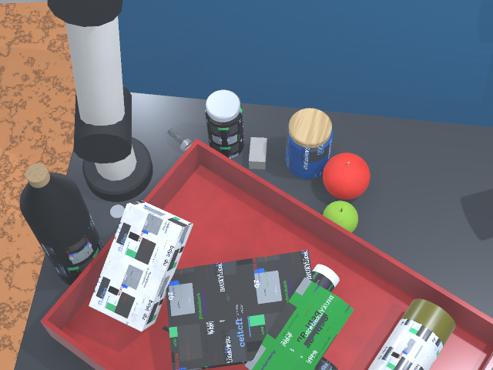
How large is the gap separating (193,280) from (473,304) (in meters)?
0.457

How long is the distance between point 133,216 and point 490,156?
65.3 cm

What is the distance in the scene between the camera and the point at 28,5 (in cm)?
284.9

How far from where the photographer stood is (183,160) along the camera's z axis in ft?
4.676

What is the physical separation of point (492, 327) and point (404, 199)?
28.2 centimetres

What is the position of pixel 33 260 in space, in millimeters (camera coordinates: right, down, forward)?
(-608, 217, 2399)

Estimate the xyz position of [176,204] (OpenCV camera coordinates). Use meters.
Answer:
(-0.123, 0.034, 1.465)

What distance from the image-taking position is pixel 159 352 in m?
1.339

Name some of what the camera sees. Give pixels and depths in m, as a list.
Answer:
- jar (309, 142): 1.381 m
- coin (117, 211): 1.462 m

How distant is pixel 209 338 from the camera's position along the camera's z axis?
1.285 m

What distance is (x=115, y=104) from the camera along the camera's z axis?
1270mm

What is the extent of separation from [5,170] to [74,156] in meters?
1.105

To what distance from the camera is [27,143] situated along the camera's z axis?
101.85 inches

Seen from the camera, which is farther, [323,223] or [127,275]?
[323,223]

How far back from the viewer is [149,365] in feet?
4.362

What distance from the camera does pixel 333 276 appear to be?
1350 millimetres

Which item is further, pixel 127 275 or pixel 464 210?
pixel 464 210

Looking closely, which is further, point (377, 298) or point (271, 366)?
point (377, 298)
